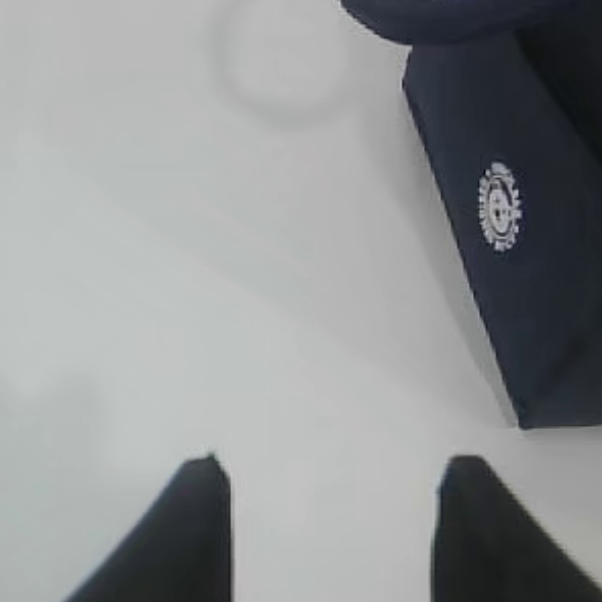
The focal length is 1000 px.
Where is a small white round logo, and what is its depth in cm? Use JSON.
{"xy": [498, 190], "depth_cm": 37.3}
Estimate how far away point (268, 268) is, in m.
0.432
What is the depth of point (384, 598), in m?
0.345
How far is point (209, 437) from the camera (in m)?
0.380
